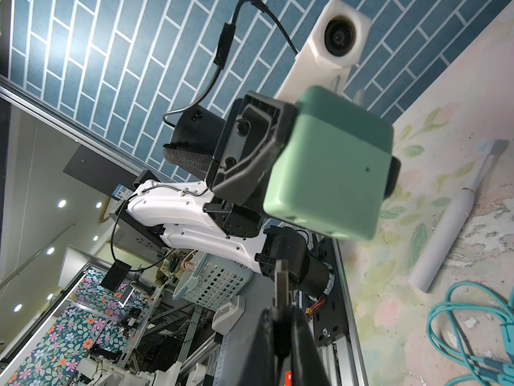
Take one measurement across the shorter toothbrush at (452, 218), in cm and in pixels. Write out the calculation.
True span ≈ 21.9 cm
Edges: (416, 287), (495, 139)
Span in pixels = √((495 - 416)² + (287 - 139)²) = 168 px
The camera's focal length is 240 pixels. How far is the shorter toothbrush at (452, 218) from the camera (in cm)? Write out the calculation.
Distance from the camera = focal length · true span / span in pixels = 240 · 21.9 / 168 = 31.3 cm
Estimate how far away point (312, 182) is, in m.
0.078
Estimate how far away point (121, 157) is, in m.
0.683
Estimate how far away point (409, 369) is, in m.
0.271
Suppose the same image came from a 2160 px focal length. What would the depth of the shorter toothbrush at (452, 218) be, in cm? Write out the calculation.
Distance from the camera = focal length · true span / span in pixels = 2160 · 21.9 / 168 = 281.6 cm
